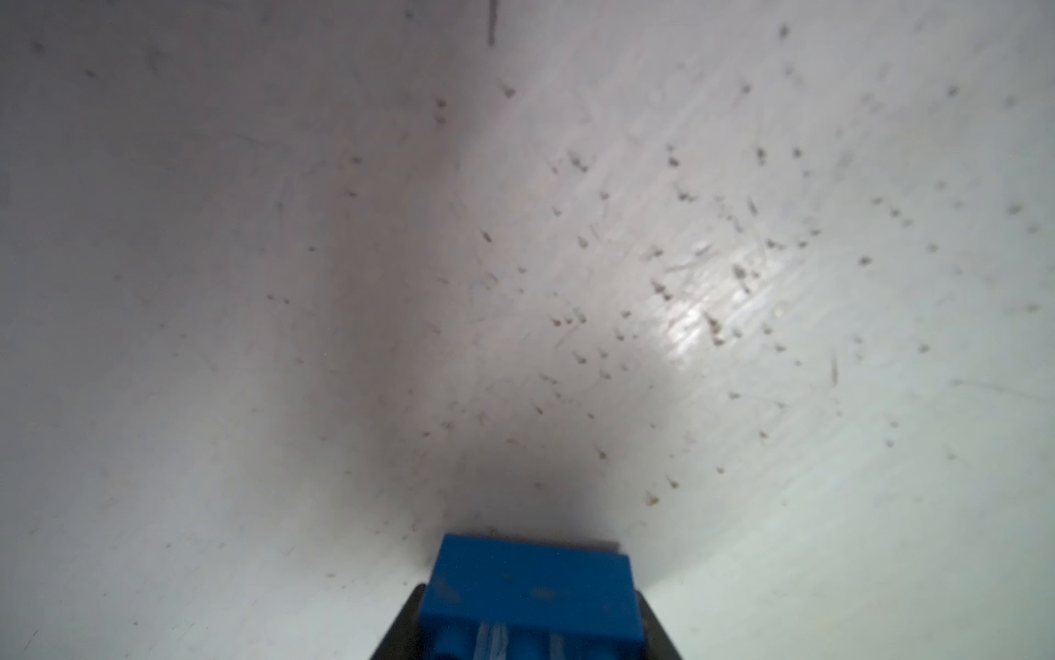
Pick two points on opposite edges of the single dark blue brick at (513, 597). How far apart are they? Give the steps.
True size ~ 4.6 cm
Edge pixels: (422, 597), (636, 597)
Apparent size = 636 - 422 = 214 px
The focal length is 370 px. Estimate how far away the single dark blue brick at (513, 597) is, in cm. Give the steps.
Depth = focal length * true size / apparent size = 370 * 4.6 / 214 = 8.0 cm
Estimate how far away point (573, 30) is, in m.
0.07
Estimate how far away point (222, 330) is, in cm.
9.0
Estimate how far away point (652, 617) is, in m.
0.08
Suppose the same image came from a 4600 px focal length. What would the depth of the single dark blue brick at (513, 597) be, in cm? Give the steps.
Depth = focal length * true size / apparent size = 4600 * 4.6 / 214 = 98.9 cm
